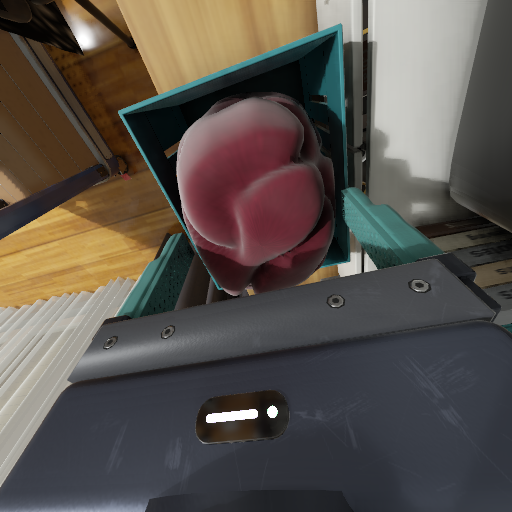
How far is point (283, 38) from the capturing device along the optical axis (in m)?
0.211

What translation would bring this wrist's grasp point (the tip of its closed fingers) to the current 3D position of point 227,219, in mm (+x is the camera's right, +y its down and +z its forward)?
(-20, 1, -26)

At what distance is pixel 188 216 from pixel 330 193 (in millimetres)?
95

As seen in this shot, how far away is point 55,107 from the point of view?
71.1 cm

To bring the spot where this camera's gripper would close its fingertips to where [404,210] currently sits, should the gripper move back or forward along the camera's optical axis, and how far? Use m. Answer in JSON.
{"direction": "forward", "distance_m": 0.056}

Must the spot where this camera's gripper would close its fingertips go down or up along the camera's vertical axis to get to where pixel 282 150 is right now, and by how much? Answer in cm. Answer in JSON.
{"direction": "up", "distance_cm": 3.3}

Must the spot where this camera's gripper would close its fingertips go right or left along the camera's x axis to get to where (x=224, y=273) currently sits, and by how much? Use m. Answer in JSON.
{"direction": "left", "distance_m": 0.024}

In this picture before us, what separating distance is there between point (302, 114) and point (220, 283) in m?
0.120

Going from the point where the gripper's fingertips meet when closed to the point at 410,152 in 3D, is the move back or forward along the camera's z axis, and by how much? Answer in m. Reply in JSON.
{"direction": "forward", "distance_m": 0.025}

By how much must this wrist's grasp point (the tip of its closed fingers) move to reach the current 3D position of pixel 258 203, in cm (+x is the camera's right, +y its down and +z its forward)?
(-0.2, -0.6, -3.5)

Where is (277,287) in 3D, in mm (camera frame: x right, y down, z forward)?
(15, 22, 152)

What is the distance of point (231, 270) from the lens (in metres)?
0.141

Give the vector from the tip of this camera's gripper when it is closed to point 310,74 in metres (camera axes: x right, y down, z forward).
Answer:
(0.044, -0.136, 0.037)

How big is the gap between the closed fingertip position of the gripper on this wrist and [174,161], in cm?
11.0

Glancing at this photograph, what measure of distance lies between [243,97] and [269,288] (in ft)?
0.459

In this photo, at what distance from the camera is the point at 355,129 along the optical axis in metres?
0.174

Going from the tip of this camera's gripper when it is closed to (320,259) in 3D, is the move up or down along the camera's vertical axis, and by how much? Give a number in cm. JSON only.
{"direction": "down", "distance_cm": 2.4}

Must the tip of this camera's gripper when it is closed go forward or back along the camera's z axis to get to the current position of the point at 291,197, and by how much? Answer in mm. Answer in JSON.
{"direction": "back", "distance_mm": 38}

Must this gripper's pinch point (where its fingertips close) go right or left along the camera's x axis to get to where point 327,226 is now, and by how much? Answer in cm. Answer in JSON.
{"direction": "right", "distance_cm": 4.0}

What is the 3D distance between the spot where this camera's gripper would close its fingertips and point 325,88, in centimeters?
11.1
